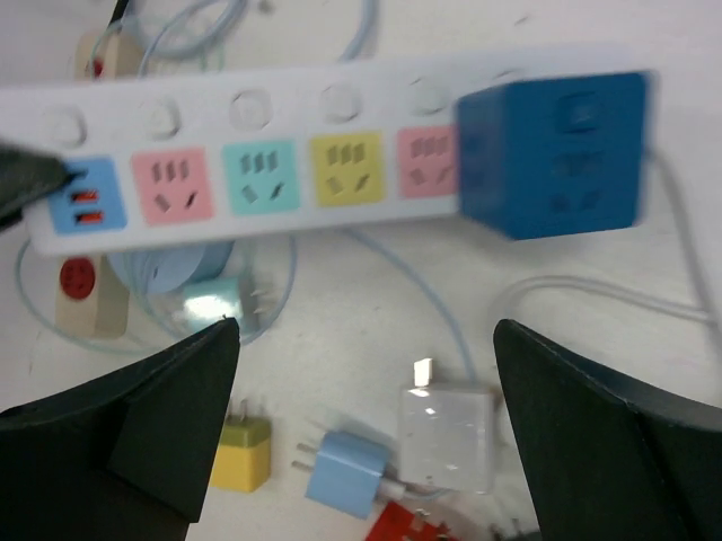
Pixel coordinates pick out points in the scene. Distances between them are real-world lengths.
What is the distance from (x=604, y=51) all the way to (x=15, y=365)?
1.717 feet

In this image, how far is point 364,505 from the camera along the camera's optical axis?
267mm

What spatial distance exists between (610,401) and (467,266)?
0.203 metres

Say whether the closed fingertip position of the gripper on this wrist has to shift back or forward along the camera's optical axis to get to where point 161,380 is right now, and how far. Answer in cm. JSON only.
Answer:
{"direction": "back", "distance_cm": 5.5}

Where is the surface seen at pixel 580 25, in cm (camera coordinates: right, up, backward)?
(12.7, 15.3, -26.5)

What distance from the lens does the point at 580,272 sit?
0.260 metres

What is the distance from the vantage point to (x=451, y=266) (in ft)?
0.932

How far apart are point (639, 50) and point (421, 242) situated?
0.553 feet

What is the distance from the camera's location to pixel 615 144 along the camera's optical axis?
0.162 meters

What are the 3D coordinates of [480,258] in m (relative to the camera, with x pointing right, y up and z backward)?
(0.069, 0.012, -0.278)

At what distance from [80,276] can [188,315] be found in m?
0.113

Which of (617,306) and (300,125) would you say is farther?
(617,306)

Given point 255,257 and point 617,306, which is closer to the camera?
point 617,306

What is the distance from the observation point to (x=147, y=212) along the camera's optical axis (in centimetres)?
20.9

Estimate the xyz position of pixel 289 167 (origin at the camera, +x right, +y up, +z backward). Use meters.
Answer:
(-0.038, 0.052, -0.210)

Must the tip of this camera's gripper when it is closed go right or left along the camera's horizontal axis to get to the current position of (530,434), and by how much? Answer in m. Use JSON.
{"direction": "right", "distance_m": 0.044}

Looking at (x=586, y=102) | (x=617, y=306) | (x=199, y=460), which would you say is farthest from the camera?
(x=617, y=306)

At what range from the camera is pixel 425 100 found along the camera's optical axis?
20.9 centimetres

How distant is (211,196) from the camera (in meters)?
0.210

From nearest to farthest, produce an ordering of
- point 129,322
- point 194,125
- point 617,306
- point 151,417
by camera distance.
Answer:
point 151,417 < point 194,125 < point 617,306 < point 129,322

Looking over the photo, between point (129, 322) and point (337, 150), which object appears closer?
point (337, 150)

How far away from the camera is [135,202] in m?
0.208

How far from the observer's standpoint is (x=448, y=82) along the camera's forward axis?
0.208 metres

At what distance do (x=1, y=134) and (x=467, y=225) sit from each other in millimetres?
243

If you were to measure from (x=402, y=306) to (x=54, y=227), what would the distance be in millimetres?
195

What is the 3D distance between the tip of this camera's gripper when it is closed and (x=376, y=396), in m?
0.159

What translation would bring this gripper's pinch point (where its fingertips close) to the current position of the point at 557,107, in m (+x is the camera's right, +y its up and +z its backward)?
(0.068, 0.079, -0.008)
